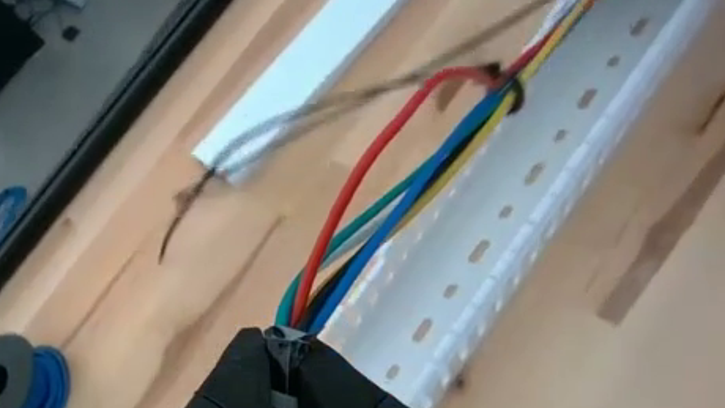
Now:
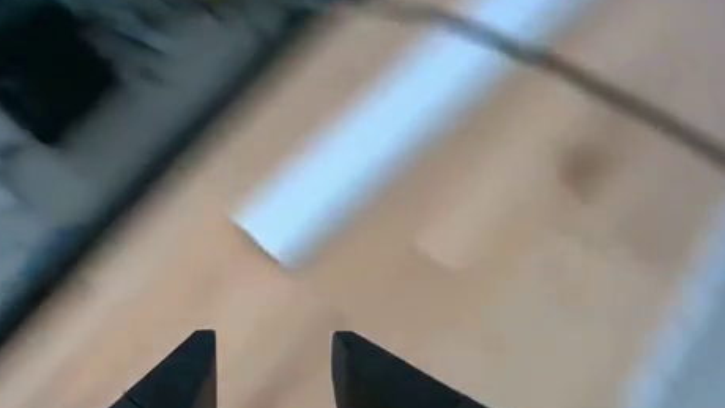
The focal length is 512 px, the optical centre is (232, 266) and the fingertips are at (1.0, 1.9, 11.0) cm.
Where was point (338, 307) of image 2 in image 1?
[281, 210]
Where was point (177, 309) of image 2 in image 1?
[152, 228]
